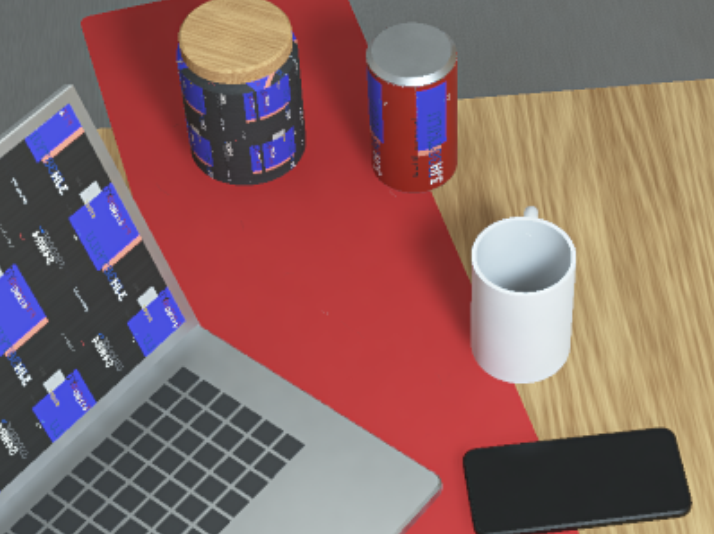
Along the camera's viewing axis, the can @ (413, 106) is 142 cm out.
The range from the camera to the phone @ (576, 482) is 131 cm.
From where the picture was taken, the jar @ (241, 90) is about 143 cm away.
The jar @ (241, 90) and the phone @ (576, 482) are 38 cm apart.
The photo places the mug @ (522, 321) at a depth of 133 cm.
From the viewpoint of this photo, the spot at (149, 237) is 137 cm away.
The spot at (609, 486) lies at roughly 131 cm from the camera.
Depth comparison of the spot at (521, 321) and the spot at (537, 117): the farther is the spot at (537, 117).
